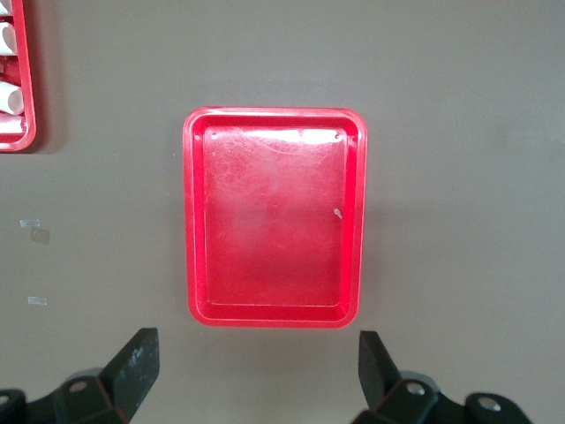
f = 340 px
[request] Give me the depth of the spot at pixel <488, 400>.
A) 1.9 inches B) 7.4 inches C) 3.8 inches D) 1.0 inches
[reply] C
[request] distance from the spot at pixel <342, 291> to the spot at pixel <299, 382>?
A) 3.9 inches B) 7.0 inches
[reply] B
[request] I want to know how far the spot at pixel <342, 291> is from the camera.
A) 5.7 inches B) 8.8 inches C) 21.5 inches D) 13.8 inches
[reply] C
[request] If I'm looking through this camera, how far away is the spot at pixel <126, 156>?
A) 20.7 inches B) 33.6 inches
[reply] A
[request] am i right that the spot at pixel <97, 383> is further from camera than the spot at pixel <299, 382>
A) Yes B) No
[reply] B
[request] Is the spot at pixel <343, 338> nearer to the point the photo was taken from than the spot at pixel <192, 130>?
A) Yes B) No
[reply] B
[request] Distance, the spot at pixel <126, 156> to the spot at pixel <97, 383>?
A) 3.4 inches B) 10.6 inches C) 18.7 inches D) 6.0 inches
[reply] C
